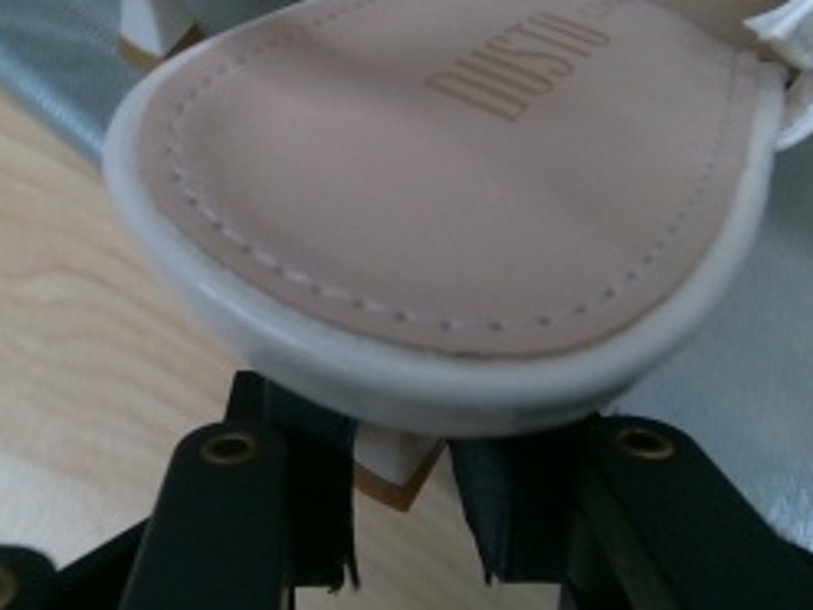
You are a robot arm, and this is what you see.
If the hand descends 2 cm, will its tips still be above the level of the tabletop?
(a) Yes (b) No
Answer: (a)
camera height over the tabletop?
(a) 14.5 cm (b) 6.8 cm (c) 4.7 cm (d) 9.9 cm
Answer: (a)
